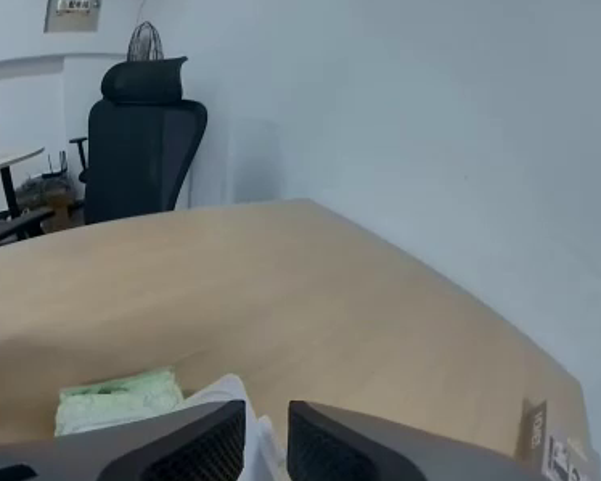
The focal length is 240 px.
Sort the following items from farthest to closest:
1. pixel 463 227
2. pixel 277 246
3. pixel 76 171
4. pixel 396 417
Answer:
pixel 76 171, pixel 463 227, pixel 277 246, pixel 396 417

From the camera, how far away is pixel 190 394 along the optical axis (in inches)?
7.38

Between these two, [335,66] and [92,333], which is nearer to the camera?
[92,333]

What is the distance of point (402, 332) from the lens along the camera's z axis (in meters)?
0.366

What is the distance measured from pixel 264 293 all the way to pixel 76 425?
0.952ft

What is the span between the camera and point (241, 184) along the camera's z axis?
46.12 inches

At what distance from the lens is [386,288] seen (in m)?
0.473

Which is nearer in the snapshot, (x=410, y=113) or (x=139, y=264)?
(x=139, y=264)

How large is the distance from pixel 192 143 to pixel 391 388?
81.0 centimetres

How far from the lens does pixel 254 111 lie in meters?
1.030

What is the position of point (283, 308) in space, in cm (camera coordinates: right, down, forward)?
(-2.4, 9.8, 34.4)

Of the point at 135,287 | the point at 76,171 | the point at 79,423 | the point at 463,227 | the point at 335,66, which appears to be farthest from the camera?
the point at 76,171

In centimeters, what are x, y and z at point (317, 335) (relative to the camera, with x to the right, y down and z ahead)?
(2.5, 12.7, 31.1)

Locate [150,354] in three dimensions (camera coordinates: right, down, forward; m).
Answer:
(-0.163, 0.120, 0.212)

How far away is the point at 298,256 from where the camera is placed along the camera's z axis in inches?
19.37

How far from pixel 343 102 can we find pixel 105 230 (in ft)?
2.510

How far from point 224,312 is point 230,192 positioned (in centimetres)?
104.7

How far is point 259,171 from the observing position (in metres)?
1.074

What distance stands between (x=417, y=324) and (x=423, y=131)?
20.24 inches

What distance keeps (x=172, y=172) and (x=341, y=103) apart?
1.940 feet

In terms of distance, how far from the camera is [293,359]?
265mm

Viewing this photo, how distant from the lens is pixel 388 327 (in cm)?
36.7
